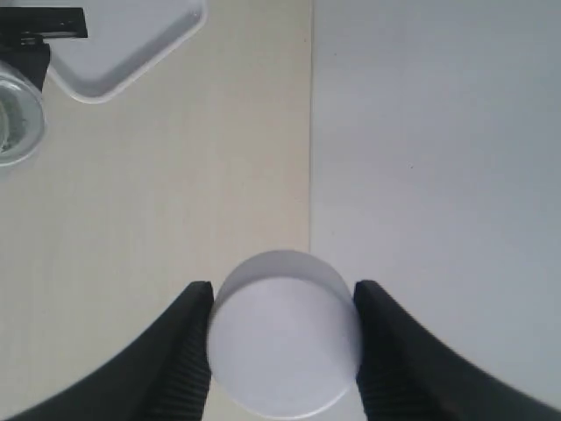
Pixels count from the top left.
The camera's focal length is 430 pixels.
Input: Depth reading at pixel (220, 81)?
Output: Close to 521 mm.
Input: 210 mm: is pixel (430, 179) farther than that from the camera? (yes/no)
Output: Yes.
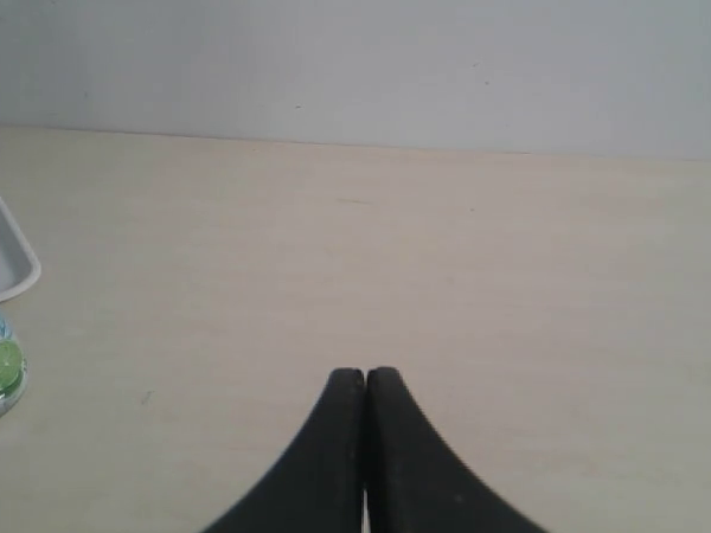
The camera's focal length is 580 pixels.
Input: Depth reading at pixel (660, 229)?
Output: Close to 540 mm.
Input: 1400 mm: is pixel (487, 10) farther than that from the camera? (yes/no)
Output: No.
